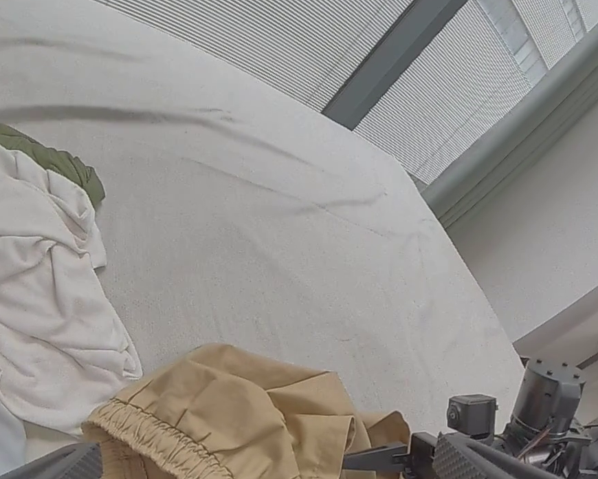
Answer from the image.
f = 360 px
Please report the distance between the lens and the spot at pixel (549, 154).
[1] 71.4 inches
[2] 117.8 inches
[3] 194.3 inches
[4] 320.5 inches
1
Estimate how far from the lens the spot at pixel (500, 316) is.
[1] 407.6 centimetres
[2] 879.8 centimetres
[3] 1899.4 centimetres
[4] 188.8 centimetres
4
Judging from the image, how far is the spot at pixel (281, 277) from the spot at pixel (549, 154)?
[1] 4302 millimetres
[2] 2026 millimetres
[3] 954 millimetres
2
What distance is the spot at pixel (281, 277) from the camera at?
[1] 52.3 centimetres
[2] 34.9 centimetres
1
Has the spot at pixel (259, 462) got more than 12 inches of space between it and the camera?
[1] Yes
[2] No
2
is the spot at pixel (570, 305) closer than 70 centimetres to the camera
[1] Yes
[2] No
2
